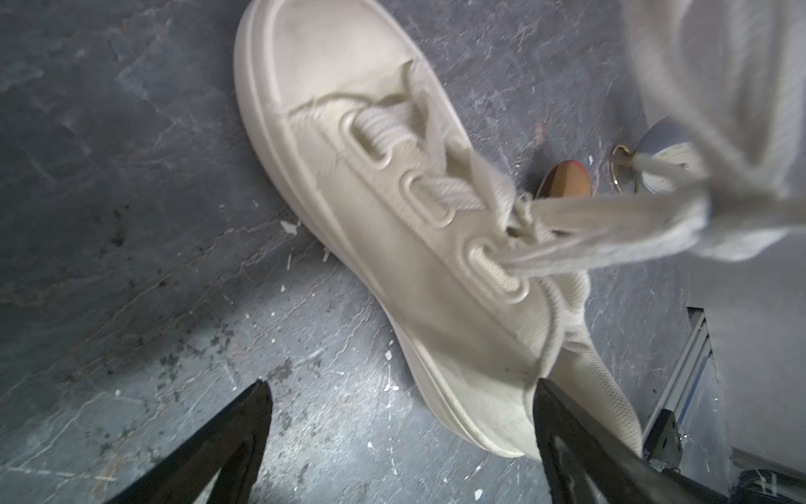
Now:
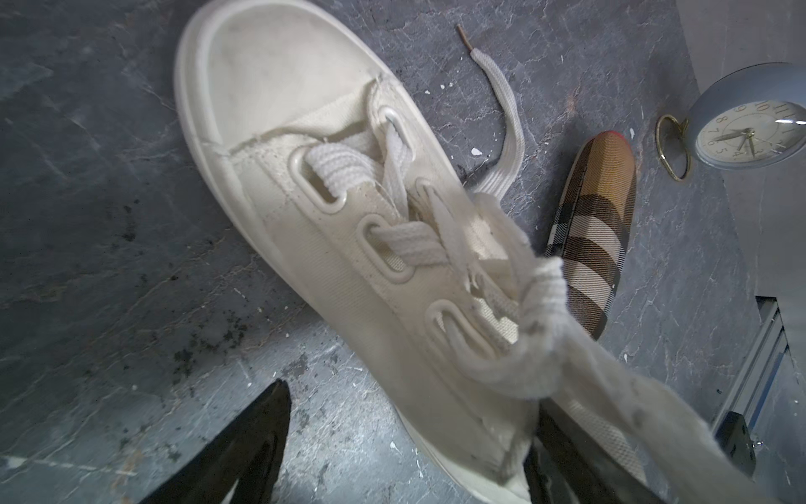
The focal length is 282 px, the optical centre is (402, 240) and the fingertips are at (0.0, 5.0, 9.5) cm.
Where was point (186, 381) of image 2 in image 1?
[171, 386]
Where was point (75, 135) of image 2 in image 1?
[65, 138]
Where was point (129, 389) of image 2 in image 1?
[112, 395]
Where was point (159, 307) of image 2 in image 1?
[146, 313]
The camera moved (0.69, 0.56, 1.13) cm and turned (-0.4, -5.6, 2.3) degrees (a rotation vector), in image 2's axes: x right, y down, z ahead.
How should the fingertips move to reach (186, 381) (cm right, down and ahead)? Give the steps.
Same point in image 1: (171, 386)
Lens distortion: small
Corrected for the turn = (171, 386) rotated by (0.4, 5.6, -2.3) degrees = (220, 382)
Shift in x = 220 − 186 = 34 px
Pixels from centre = 220 − 402 = -182 px
Depth = (focal length × move right − pixels from centre × move ahead) / shift = (282 × 0.69 − (-182) × 1.13) / 34 = (194.58 − (-205.66)) / 34 = 400.24 / 34 = 11.8 cm
Right of the camera ≈ -9.1 cm
Down from the camera ≈ 5.5 cm
From the fingertips = (right, down, depth) − fingertips = (-9.1, 5.5, 11.8) − (0.0, 5.0, 9.5) = (-9.1, 0.5, 2.3) cm
Between the fingers? no
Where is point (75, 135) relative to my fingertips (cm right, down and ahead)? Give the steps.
Same point in image 1: (65, 138)
Lens distortion: small
Corrected for the turn = (65, 138) rotated by (0.4, 5.6, -2.3) degrees = (121, 158)
Shift in x = 121 − 75 = 46 px
Pixels from centre = 121 − 402 = -281 px
Depth = (focal length × move right − pixels from centre × move ahead) / shift = (282 × 0.69 − (-281) × 1.13) / 46 = (194.58 − (-317.53)) / 46 = 512.11 / 46 = 11.1 cm
Right of the camera ≈ -12.9 cm
Down from the camera ≈ -3.9 cm
From the fingertips = (right, down, depth) − fingertips = (-12.9, -3.9, 11.1) − (0.0, 5.0, 9.5) = (-12.9, -8.9, 1.6) cm
Between the fingers? no
